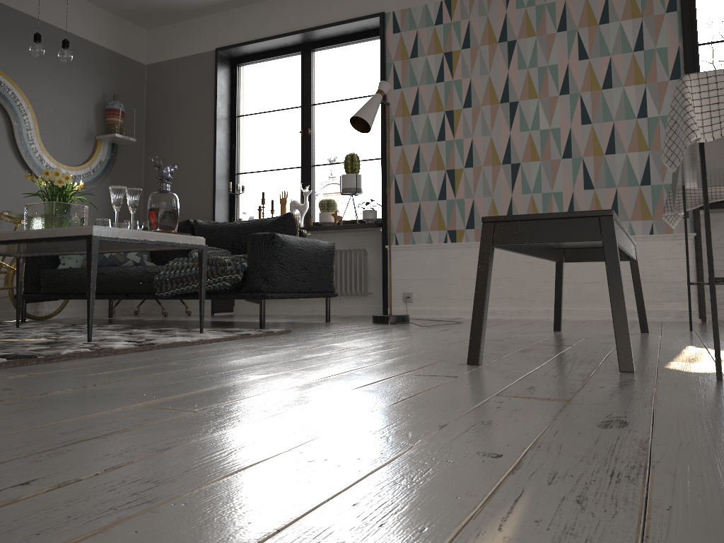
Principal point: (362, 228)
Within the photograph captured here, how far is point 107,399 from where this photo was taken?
52.8 inches

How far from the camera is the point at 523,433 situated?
3.25ft

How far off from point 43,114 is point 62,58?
244 centimetres

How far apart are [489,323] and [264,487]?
352cm

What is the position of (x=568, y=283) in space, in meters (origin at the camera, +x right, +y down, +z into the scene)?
(1.51, 0.40, 4.58)

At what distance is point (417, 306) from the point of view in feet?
16.7

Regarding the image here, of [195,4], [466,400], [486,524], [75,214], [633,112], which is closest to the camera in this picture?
[486,524]

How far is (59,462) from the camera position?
843mm

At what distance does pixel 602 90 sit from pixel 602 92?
0.02 metres

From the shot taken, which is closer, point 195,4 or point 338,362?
point 338,362

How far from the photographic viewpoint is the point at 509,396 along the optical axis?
135 centimetres

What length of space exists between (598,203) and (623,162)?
34 centimetres

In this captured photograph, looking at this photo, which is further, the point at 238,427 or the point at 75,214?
the point at 75,214

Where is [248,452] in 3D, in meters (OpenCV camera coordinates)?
(-0.16, 0.32, 0.89)

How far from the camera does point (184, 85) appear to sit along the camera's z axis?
6377mm

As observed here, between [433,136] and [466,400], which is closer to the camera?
[466,400]

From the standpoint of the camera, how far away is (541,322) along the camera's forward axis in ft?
13.9

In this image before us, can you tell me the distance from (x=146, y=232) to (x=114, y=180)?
11.9 ft

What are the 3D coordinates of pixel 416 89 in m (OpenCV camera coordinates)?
(0.45, -1.17, 5.25)

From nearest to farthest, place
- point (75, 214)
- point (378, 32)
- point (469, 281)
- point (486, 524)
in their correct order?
point (486, 524), point (75, 214), point (469, 281), point (378, 32)

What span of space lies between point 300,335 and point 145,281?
4.77ft

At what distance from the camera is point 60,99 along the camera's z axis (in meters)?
5.66

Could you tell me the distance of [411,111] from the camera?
17.2 ft
